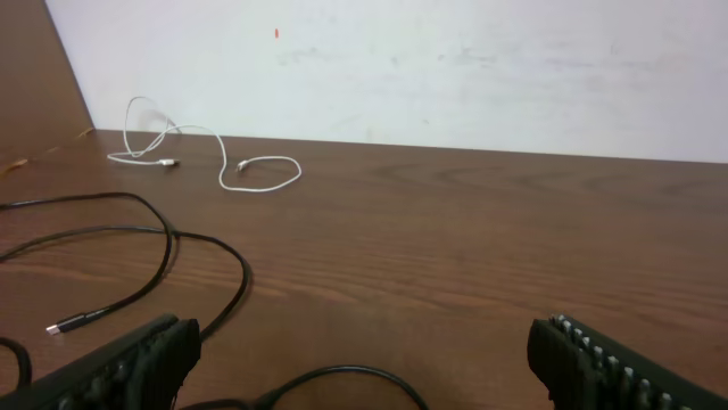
Question: Along the viewing direction, how far away is the surface at column 223, row 273? Roughly is fine. Tell me briefly.
Answer: Around 348 millimetres.

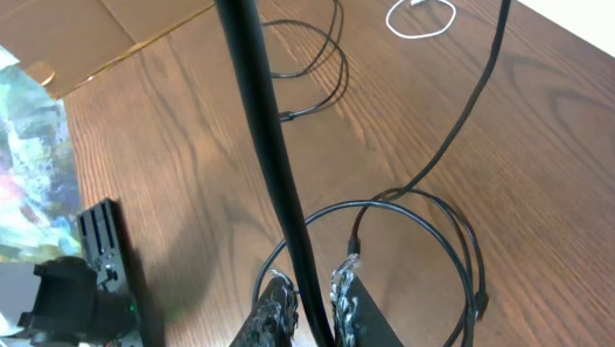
Question: Along the viewing direction, how far away is the surface at column 34, row 96? Roughly is fine. Tell me briefly.
Answer: Around 802 millimetres.

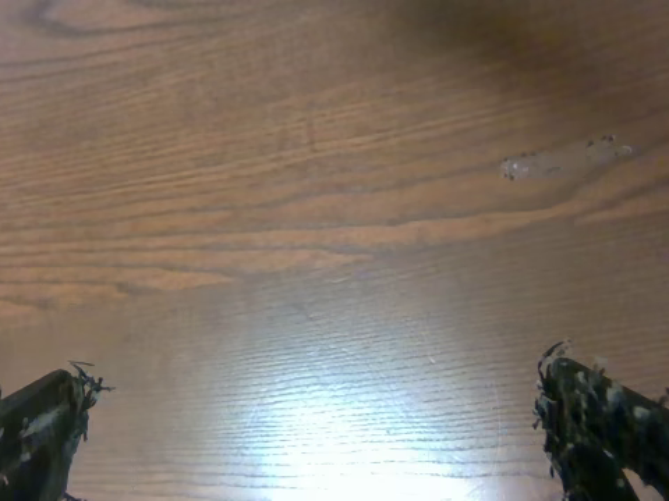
Question: Along the viewing direction, how far away is the surface at column 634, row 183? Roughly is fine. Tell me briefly.
Answer: Around 310 millimetres.

